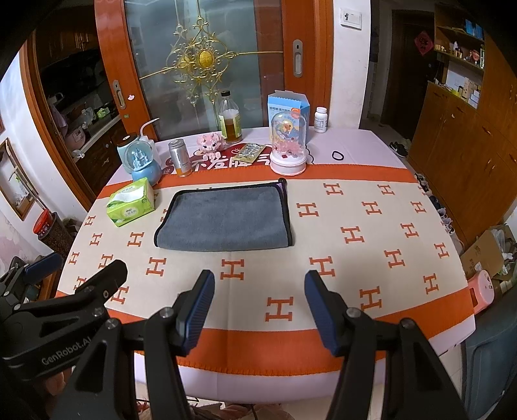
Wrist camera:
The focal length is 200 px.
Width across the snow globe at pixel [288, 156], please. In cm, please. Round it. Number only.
9
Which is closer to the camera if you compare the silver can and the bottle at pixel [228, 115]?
silver can
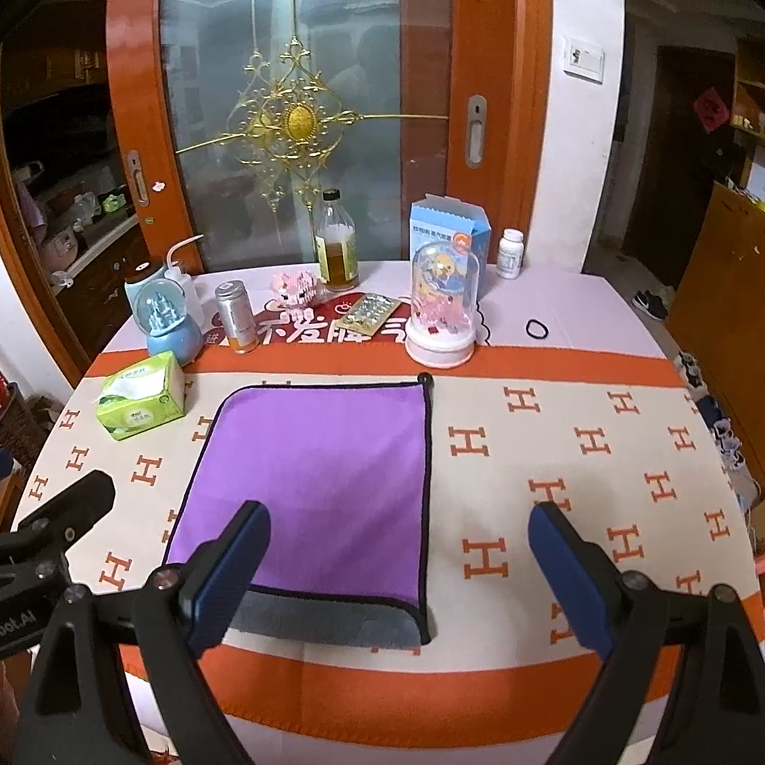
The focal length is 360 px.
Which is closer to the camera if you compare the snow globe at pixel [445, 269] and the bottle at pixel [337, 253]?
snow globe
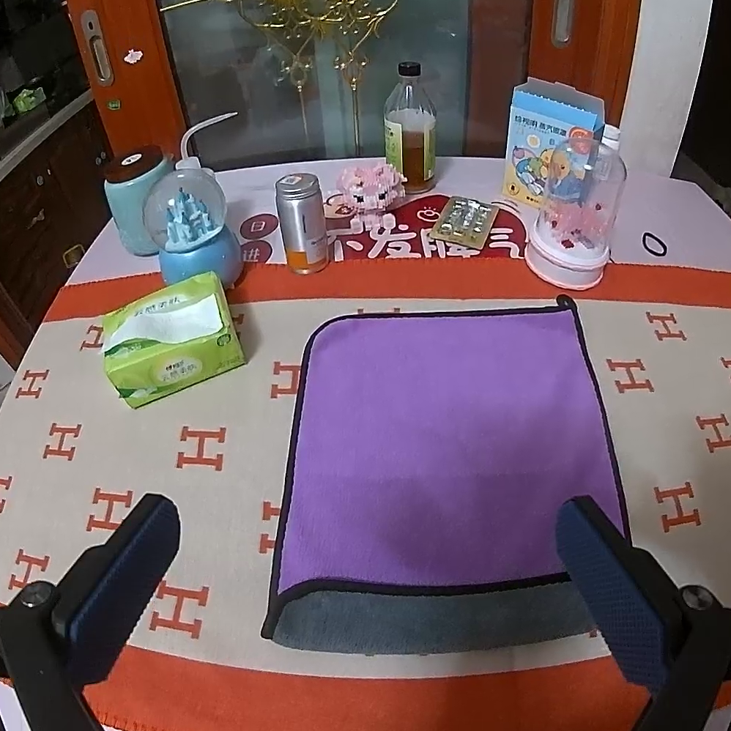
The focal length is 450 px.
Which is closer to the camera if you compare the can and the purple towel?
purple towel
